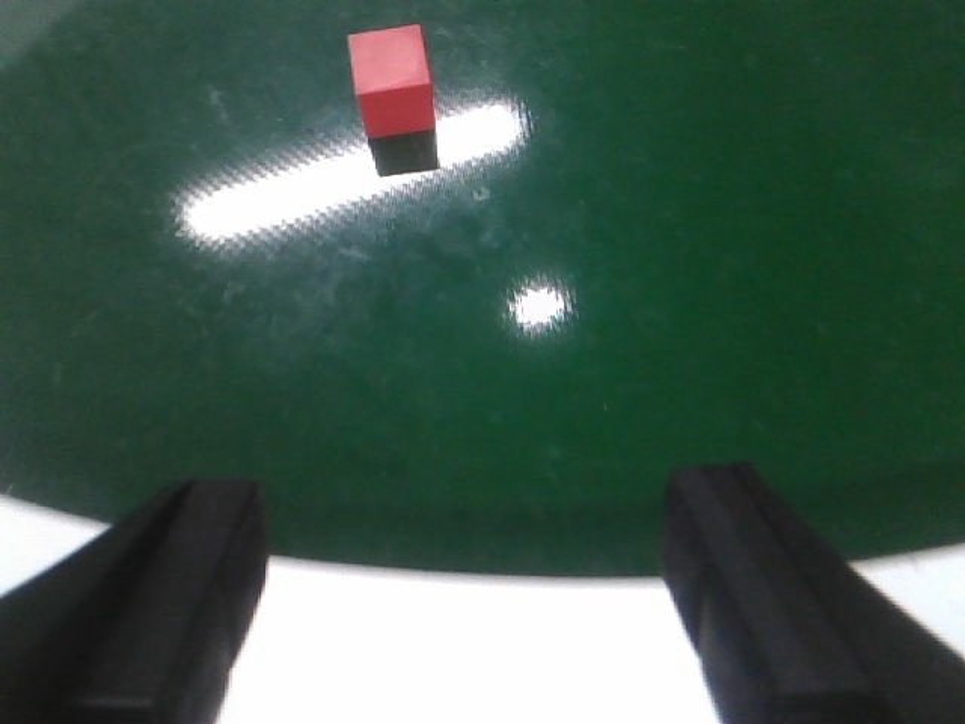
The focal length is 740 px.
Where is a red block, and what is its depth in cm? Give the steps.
Location: (389, 64)
Endpoints: (354, 88), (430, 76)
Size in the image = sqrt((430 - 354)**2 + (88 - 76)**2) = 77 px
Physical size ~ 3.6 cm
Distance from the camera = focal length * physical size / size in the image = 740 * 3.6 / 77 = 34.6 cm
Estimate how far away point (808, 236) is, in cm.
34.4
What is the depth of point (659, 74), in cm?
38.0
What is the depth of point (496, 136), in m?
0.372
